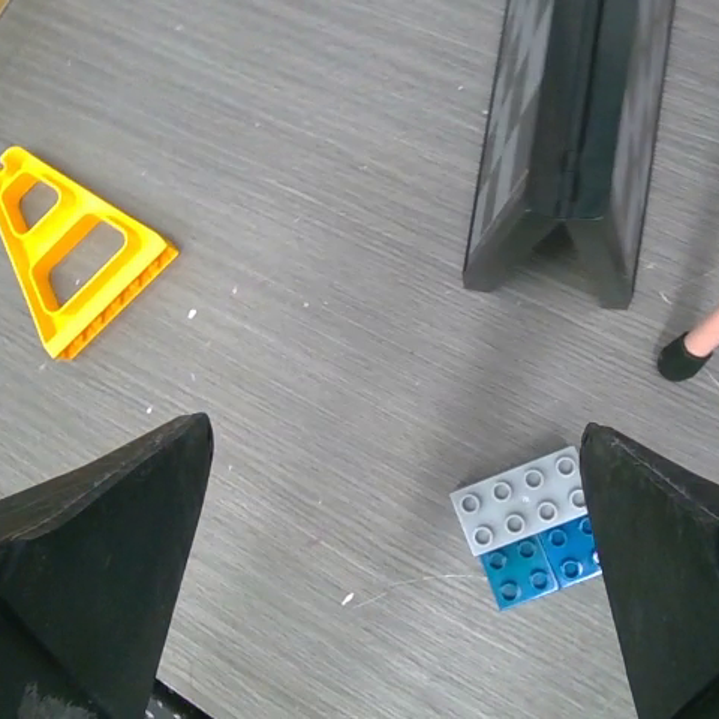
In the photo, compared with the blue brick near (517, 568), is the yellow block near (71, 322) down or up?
up

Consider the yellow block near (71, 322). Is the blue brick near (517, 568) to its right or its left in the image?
right

